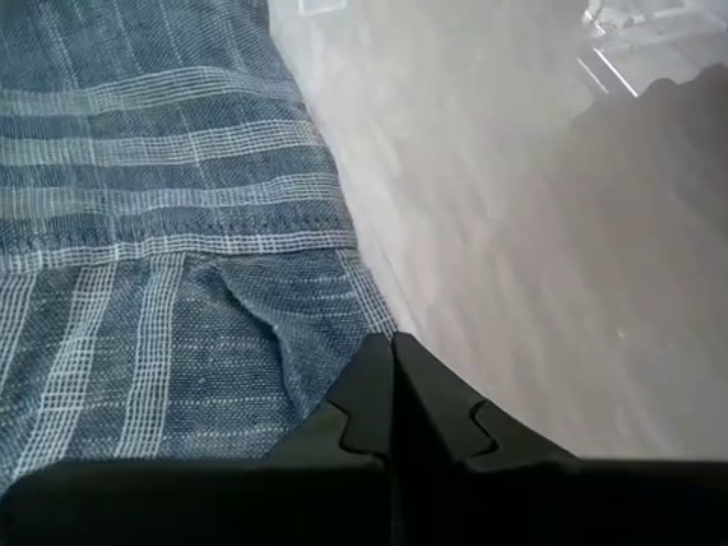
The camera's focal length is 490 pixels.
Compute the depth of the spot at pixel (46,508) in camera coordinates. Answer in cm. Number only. 3.4
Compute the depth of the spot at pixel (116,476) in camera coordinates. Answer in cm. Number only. 3.4
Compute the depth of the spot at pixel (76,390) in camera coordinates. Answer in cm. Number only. 10.4
